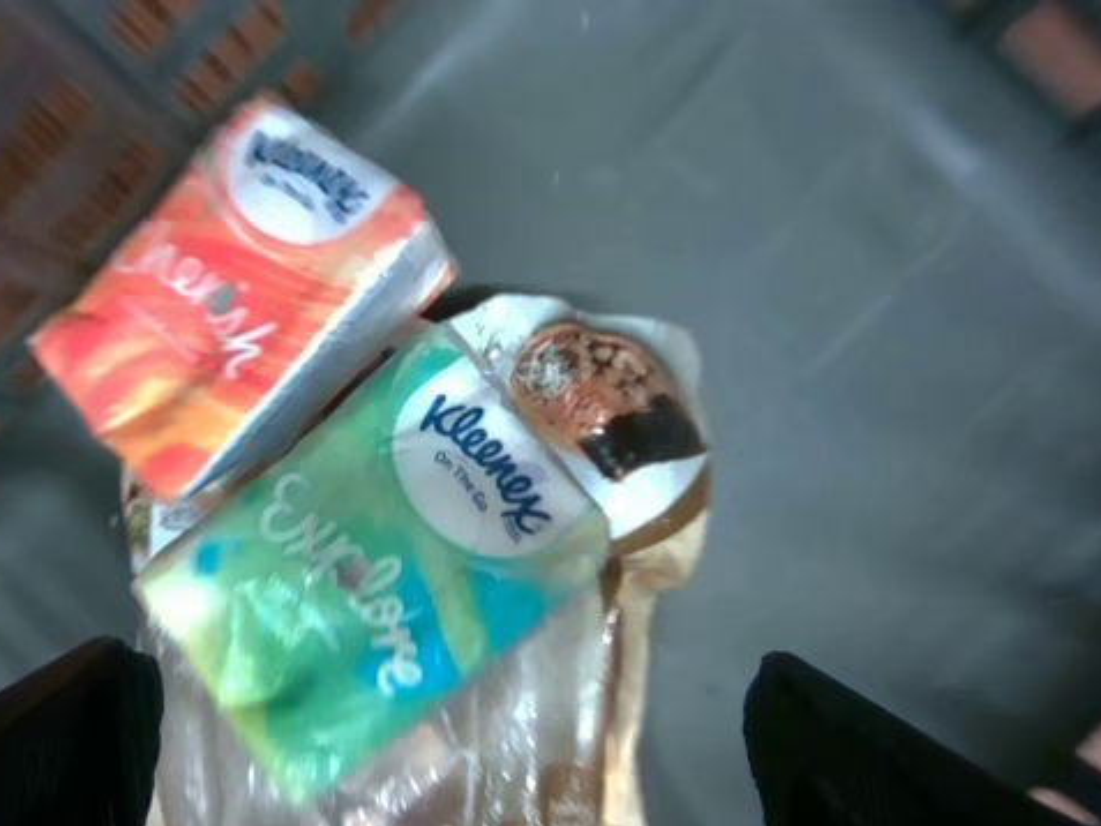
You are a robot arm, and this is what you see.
Measured along its longest side, the green-and-white Kleenex pack at 388,557 is about 7 cm.
The green-and-white Kleenex pack at 388,557 is roughly 5 cm across.
The depth of the orange Kleenex tissue pack at 287,257 is 15 cm.
